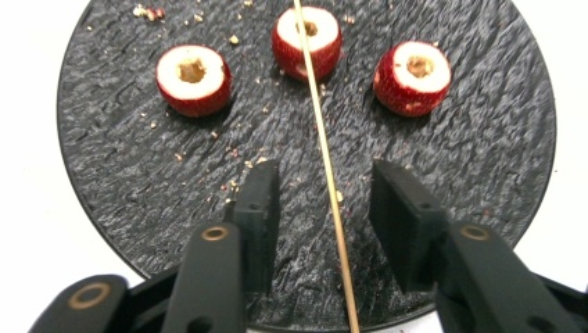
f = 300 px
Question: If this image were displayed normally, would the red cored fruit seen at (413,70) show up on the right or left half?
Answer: right

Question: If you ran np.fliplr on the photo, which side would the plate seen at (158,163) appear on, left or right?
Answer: right

